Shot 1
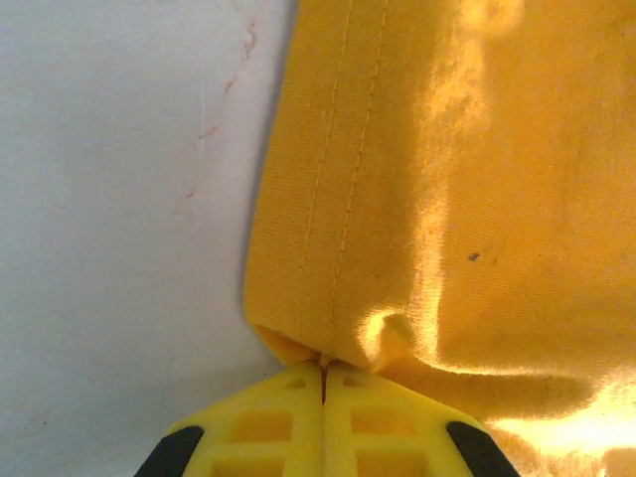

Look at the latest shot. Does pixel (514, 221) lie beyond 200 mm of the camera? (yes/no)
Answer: no
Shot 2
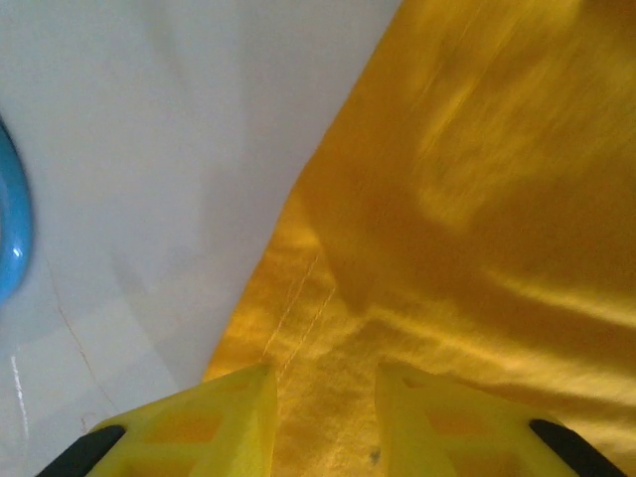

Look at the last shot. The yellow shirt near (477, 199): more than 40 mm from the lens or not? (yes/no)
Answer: yes
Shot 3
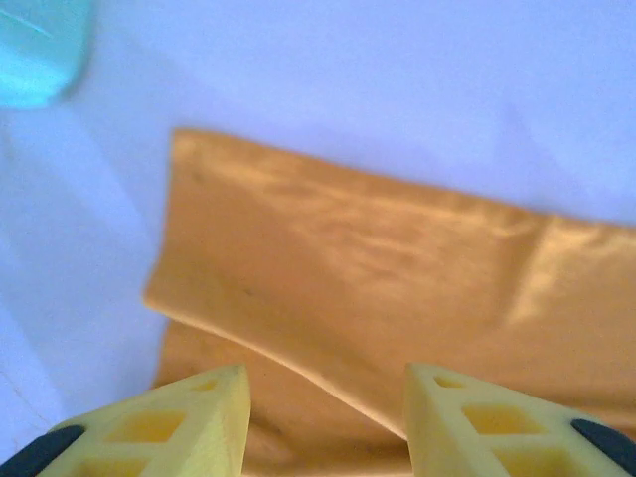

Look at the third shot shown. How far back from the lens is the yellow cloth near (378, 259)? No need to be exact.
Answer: 209 mm
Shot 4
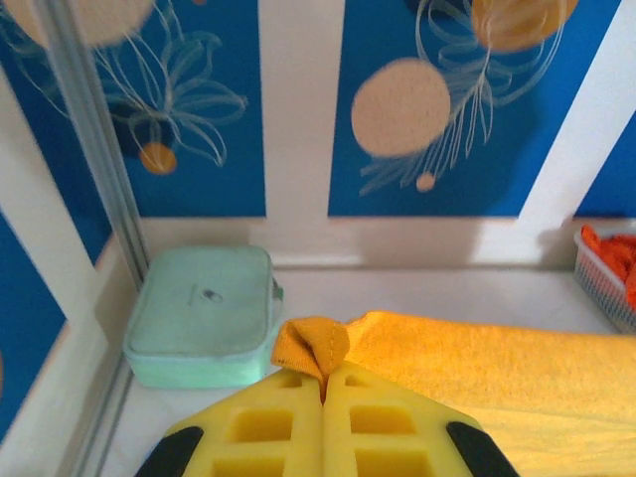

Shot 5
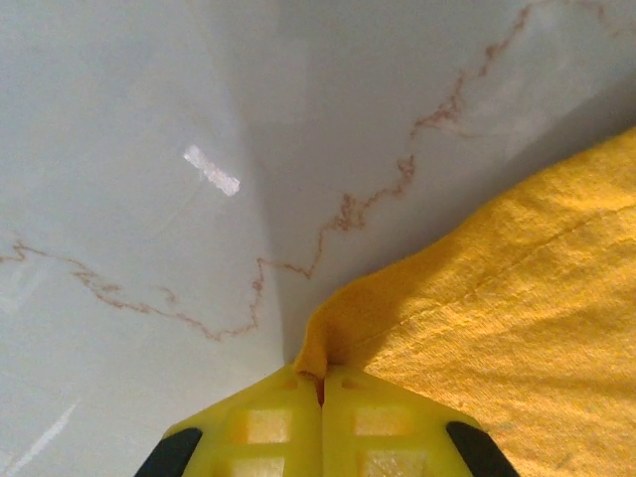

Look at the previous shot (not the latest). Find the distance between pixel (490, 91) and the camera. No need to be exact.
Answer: 655 mm
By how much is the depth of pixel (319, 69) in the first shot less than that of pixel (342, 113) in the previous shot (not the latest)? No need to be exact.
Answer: 585 mm
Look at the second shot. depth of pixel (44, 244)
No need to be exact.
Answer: 140 mm
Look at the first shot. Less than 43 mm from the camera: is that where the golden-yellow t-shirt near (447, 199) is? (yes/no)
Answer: no
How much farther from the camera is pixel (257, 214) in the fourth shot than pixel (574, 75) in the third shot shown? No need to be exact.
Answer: 595 mm
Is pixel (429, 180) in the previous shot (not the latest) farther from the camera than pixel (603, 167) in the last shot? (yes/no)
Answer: yes
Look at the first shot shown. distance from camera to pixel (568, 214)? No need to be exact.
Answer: 102 mm
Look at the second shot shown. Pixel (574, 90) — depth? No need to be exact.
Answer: 68 mm
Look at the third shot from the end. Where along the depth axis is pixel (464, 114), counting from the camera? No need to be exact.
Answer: 195 mm
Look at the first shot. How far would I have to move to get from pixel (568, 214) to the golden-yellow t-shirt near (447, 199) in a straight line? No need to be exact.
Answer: 42 mm
